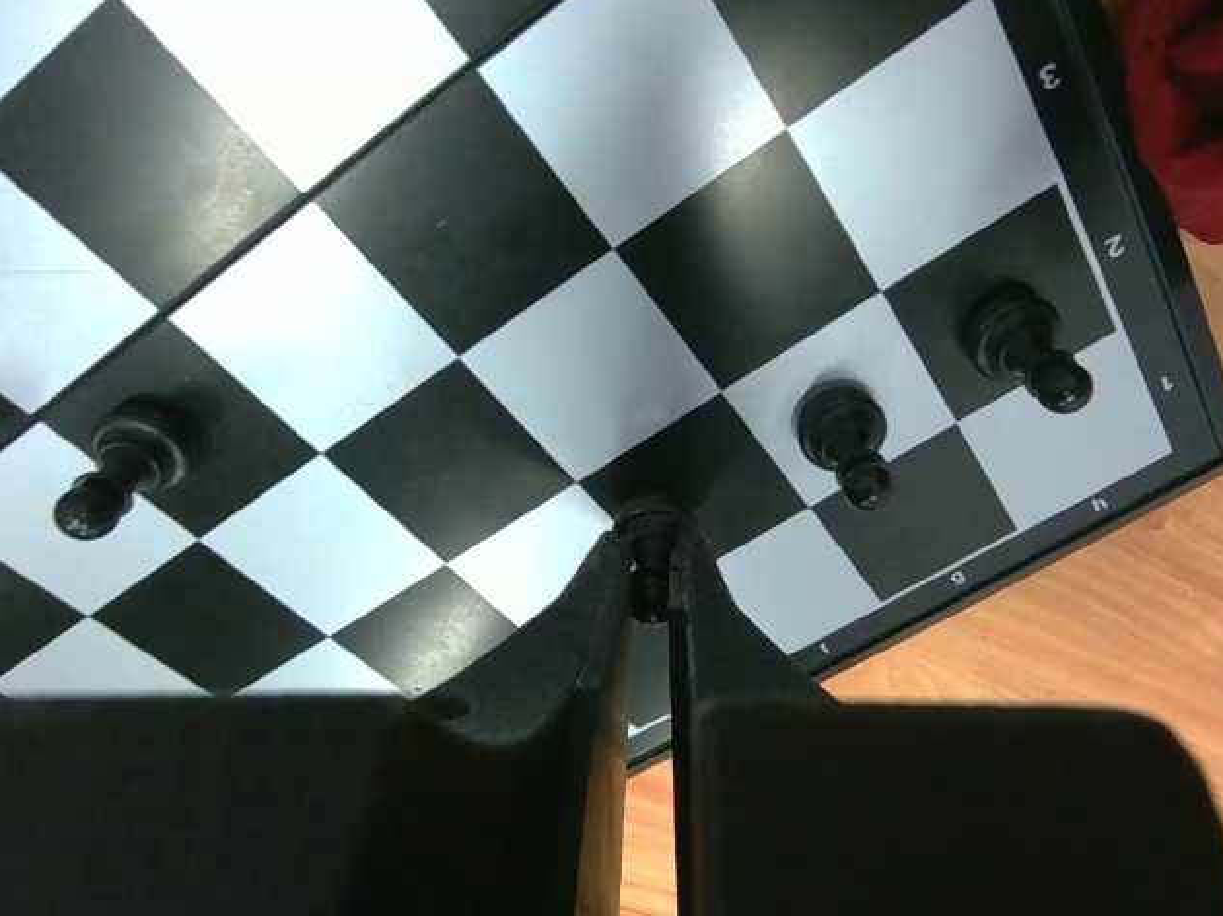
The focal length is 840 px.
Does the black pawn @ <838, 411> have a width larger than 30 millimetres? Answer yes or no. no
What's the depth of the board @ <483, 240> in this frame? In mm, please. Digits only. 128
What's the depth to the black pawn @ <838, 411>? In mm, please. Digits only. 146
